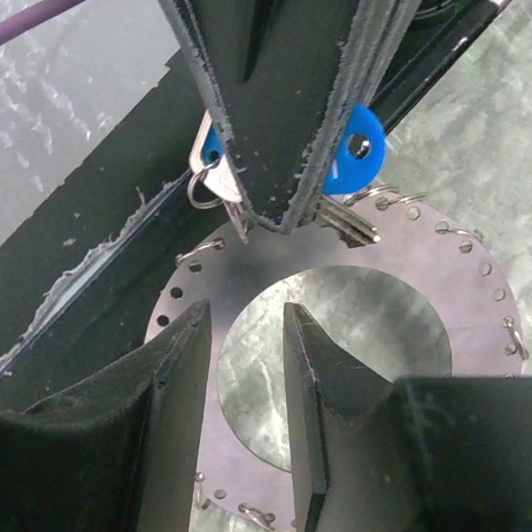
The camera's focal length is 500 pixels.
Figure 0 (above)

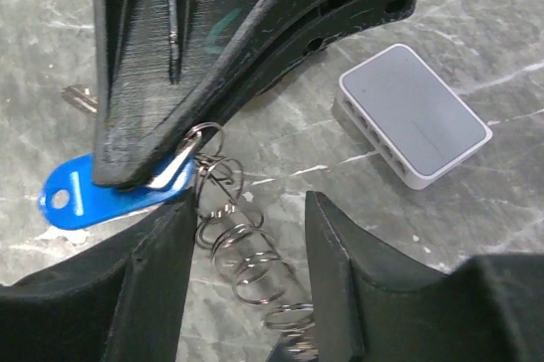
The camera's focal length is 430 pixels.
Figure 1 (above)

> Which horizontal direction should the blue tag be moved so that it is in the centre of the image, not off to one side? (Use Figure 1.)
right
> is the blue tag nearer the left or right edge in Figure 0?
right
